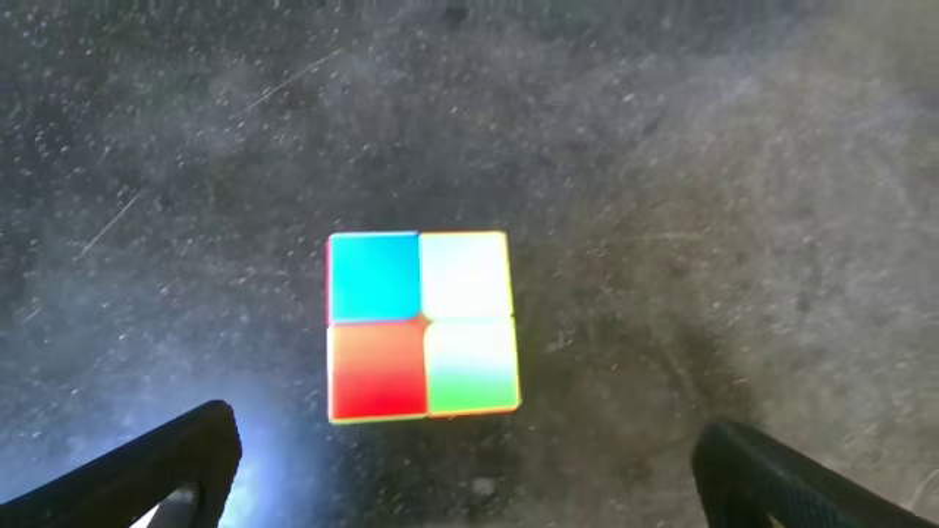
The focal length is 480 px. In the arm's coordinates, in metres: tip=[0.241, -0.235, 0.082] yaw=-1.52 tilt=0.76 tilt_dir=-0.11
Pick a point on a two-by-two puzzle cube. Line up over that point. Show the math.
Two-by-two puzzle cube: at (423, 326)
Where the gripper would land: (453, 410)
Offset right in the image ≈ -0.009 m
Offset up in the image ≈ 0.021 m
Image right, in the arm's axes = (cos(yaw), sin(yaw)) = (cos(-1.52), sin(-1.52)) = (0.051, -0.999)
Image up, in the arm's axes = (-sin(yaw), cos(yaw)) = (0.999, 0.051)
Move = offset right · image right + offset up · image up = -0.009 · (0.051, -0.999) + 0.021 · (0.999, 0.051) = (0.021, 0.010) m
New position = tip + move = (0.241, -0.235) + (0.021, 0.010) = (0.262, -0.225) m
Length of the move = √(0.021² + 0.010²) = 0.023 m
Lined up before the move (within 0.02 m)? 0.023 ≥ 0.02, so no
